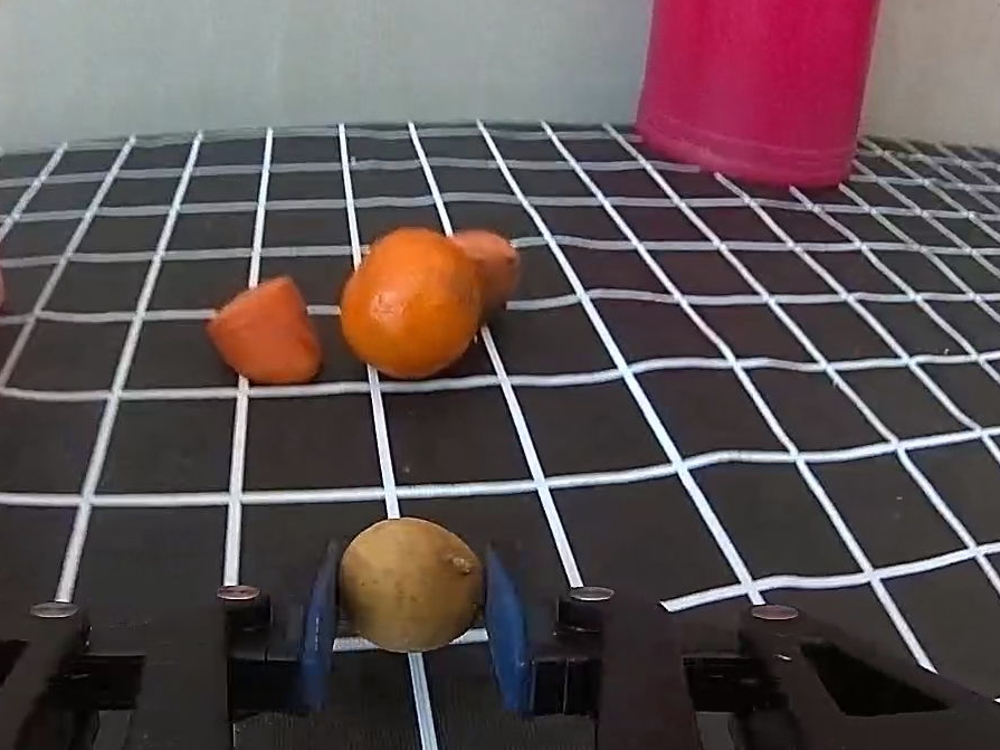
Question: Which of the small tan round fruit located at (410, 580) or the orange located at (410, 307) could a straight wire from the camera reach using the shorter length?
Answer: the small tan round fruit

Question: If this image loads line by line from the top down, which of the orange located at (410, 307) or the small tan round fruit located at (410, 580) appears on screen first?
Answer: the orange

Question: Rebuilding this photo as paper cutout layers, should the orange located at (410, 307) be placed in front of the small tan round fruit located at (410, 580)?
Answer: no

